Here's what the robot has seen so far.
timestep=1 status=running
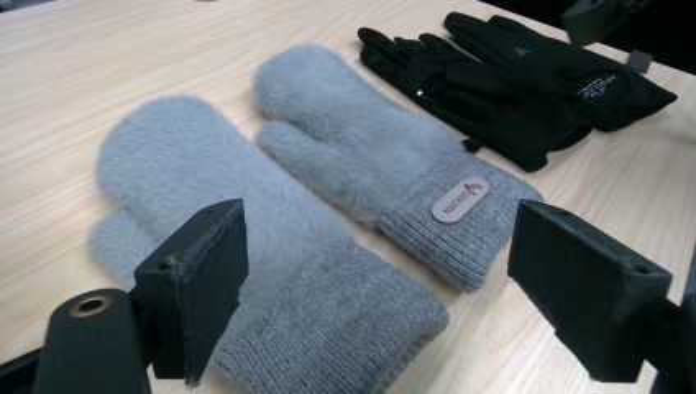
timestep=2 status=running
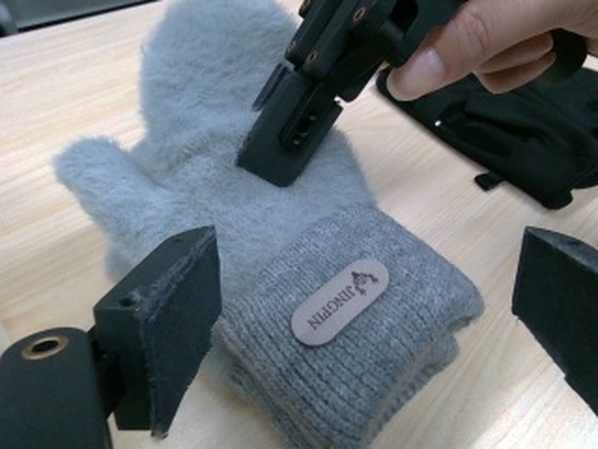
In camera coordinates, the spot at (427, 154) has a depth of 30.0 cm.
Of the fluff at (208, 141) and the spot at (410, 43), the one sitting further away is the fluff at (208, 141).
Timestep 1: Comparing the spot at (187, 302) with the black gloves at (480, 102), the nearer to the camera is the spot at (187, 302).
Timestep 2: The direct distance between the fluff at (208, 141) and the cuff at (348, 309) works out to 8.5 cm.
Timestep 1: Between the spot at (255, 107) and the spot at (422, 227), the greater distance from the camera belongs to the spot at (255, 107).
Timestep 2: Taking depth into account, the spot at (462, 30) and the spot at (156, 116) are 12.4 cm apart.
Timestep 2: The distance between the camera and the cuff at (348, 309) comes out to 13.3 cm.
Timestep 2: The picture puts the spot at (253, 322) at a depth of 13.6 cm.
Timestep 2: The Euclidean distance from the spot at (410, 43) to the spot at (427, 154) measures 19.7 cm.
